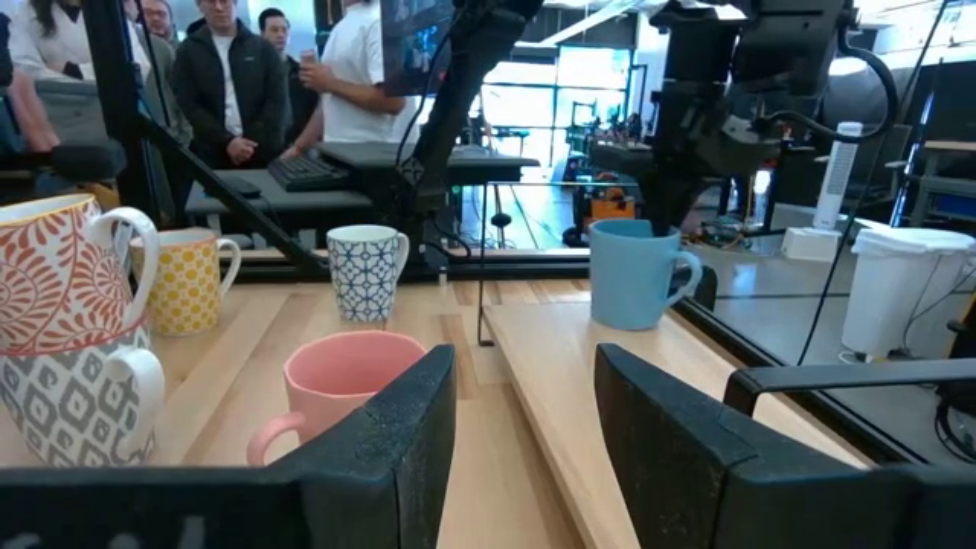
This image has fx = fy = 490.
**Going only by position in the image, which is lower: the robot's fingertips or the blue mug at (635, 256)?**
the robot's fingertips

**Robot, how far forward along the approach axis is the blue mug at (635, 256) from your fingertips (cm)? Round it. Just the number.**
35

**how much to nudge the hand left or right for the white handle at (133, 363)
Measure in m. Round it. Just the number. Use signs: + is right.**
-0.23

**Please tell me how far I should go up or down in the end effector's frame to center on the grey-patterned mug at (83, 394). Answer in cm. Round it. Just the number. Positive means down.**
12

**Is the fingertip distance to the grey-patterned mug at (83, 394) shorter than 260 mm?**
nope

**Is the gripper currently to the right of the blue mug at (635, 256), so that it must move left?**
nope

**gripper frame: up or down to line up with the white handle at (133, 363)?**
down

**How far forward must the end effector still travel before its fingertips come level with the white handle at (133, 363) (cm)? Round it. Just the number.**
17

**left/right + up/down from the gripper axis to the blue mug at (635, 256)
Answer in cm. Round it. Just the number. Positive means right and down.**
(13, 9)

